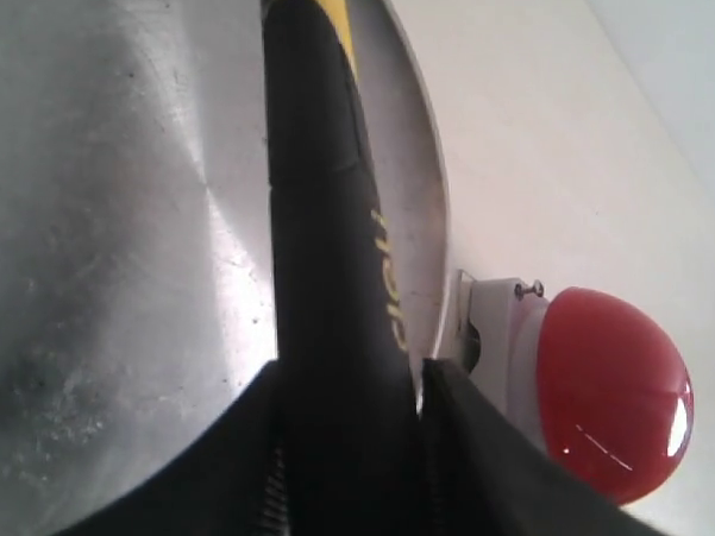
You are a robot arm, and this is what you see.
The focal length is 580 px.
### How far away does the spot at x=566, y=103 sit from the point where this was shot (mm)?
Approx. 385 mm.

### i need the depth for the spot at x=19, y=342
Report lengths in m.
Approx. 0.124 m.

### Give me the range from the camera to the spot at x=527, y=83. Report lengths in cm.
Approx. 34.0 cm.

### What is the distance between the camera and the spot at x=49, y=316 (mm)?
Approx. 129 mm.

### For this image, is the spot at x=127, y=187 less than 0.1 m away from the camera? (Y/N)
N.

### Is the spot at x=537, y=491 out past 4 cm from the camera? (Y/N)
Y.

